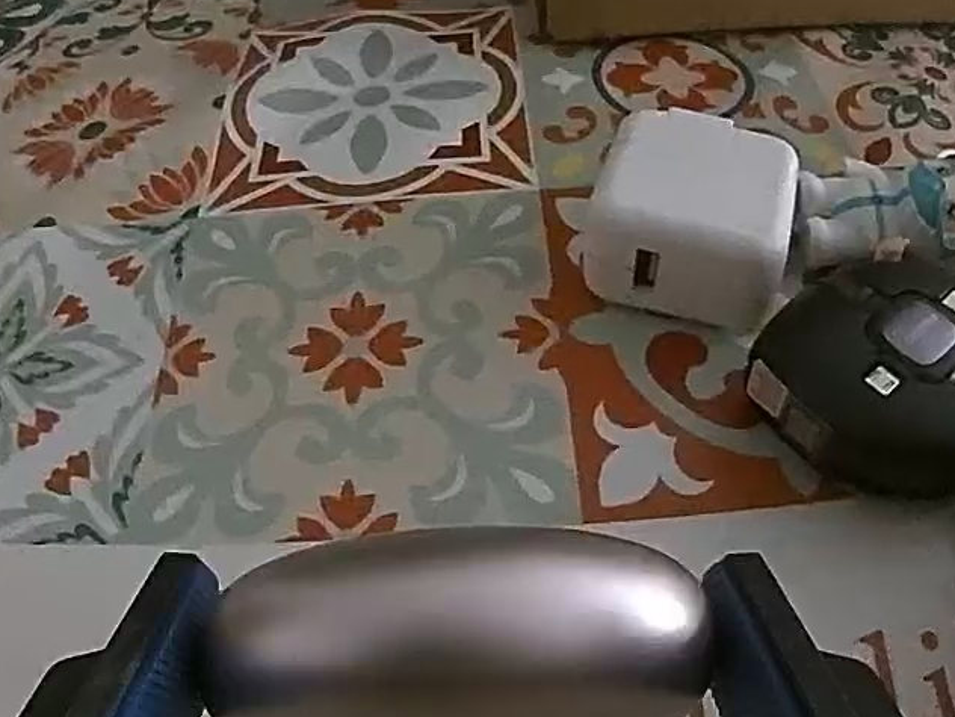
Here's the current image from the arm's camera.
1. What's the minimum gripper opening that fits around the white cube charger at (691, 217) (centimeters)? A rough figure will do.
4
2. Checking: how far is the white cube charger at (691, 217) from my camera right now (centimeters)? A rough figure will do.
19
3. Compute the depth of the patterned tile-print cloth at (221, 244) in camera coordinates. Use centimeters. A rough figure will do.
24
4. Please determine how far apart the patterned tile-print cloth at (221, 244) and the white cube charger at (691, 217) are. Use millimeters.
122
